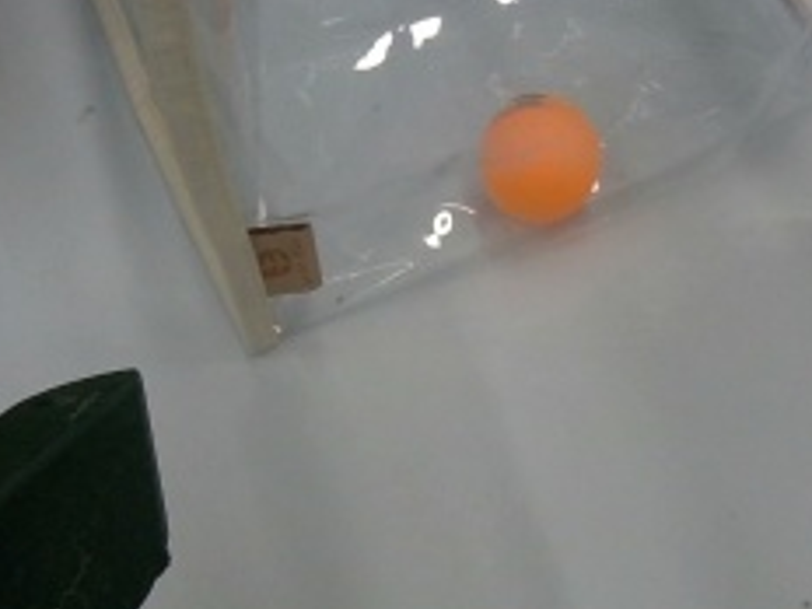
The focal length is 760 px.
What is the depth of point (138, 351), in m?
0.261
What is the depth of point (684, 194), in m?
0.273
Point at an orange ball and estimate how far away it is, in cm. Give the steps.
Location: (540, 159)
Edge pixels: (542, 96), (542, 225)
Span in the image = 225 - 96 = 129 px
Actual span ≈ 4.6 cm
Distance = focal length * actual span / span in the image = 760 * 4.6 / 129 = 27.1 cm
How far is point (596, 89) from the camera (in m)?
0.285
